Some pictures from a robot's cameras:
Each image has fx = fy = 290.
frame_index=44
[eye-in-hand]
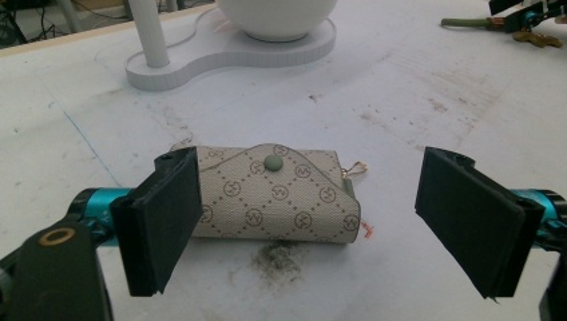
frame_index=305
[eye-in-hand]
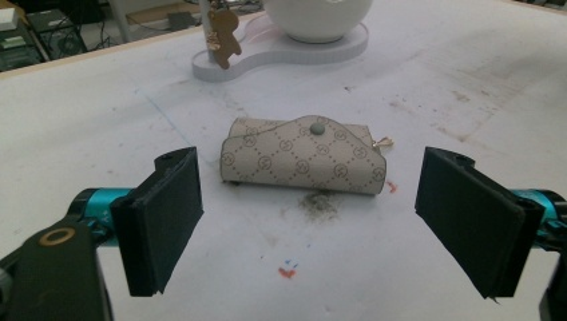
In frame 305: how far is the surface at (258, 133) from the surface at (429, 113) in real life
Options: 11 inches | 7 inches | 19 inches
7 inches

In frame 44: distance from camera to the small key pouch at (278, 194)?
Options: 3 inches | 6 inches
6 inches

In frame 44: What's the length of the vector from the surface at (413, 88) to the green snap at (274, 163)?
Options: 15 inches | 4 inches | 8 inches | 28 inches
8 inches

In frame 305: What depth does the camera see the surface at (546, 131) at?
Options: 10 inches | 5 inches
10 inches

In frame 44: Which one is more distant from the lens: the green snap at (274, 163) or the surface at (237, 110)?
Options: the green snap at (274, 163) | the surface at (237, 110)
the surface at (237, 110)

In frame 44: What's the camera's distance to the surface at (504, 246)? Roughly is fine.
3 inches

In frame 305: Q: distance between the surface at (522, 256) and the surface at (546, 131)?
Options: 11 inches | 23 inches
11 inches

